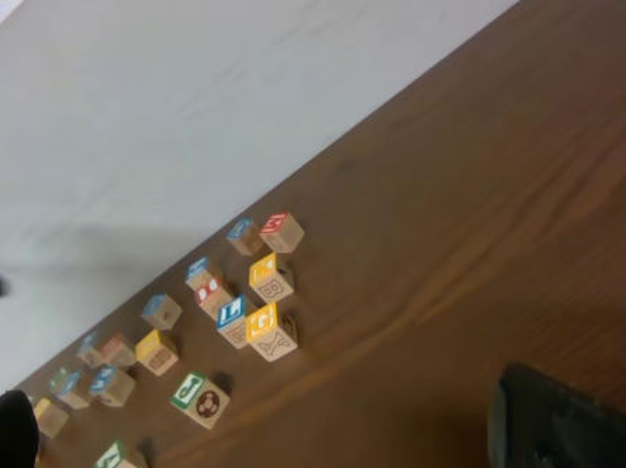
Query: What is the separation between the fingertips and the yellow block located at (262, 321)? I need it in mm. Reply in plain English.
Result: The gap between the jaw tips and the yellow block located at (262, 321) is about 269 millimeters.
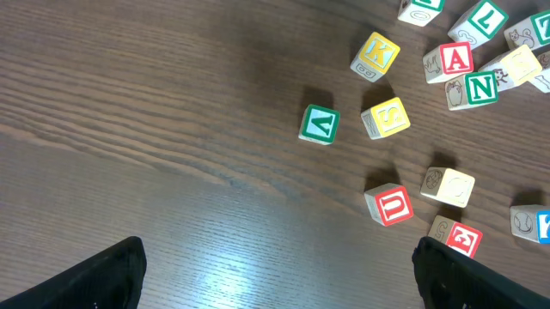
Query: What is the separation between the fingertips and the yellow cube located at (520, 63)? I need it in mm. Reply in plain English.
Result: The gap between the jaw tips and the yellow cube located at (520, 63) is about 307 millimeters.
